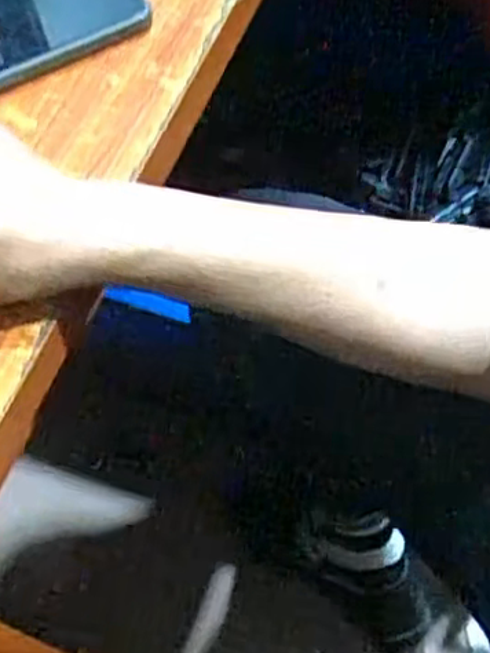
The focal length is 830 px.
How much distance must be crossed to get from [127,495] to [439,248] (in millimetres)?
673

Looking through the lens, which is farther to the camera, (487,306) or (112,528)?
(112,528)

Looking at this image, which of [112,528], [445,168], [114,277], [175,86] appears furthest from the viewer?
[112,528]

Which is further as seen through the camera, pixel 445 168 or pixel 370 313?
pixel 445 168

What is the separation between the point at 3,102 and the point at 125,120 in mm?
63

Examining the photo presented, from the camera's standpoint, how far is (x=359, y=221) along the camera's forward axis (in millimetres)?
398

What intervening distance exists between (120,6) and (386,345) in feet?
0.791

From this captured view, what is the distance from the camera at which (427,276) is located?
377 millimetres

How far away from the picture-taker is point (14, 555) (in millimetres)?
936

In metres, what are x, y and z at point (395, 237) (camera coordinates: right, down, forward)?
(0.072, -0.043, 0.390)

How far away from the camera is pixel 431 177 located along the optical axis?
80.6 centimetres

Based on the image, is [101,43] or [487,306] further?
[101,43]

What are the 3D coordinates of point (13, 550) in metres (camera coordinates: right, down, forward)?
(-0.248, 0.239, 0.936)

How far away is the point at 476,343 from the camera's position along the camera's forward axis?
37.8 cm

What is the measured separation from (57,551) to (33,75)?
633 mm

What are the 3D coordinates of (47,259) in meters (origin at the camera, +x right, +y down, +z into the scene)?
(-0.082, -0.028, 0.351)

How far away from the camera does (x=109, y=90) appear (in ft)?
1.447

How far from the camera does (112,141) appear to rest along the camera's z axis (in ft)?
1.423

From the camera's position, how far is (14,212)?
1.170ft

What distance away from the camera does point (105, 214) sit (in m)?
0.365

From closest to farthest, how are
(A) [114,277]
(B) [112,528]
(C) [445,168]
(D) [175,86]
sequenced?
1. (A) [114,277]
2. (D) [175,86]
3. (C) [445,168]
4. (B) [112,528]

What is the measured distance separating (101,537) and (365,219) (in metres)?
0.661

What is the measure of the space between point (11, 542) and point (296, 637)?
32.3 cm
